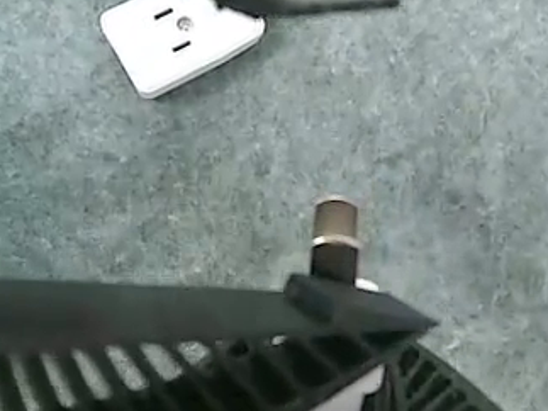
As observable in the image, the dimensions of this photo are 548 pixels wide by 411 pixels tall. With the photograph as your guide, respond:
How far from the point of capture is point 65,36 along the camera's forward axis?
0.284 meters

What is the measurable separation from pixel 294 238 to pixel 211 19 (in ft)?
0.270

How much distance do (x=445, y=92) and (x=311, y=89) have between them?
5.1cm

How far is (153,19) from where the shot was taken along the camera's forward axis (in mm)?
264

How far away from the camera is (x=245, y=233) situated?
28.5cm

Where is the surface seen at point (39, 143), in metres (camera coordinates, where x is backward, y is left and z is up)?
(-0.285, 0.081, 0.022)

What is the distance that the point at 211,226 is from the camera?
285 mm

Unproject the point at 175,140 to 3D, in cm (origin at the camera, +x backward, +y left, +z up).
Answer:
(-28.5, 3.5, 2.4)

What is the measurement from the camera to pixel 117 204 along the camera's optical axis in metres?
0.285

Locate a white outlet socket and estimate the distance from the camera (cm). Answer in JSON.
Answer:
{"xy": [178, 34], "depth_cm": 26.5}

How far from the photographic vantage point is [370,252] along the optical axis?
0.934ft

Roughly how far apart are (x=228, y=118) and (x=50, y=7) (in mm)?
71

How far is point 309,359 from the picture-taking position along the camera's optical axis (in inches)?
3.48

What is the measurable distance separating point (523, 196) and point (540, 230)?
1.5 cm

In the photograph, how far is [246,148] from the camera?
0.285 m
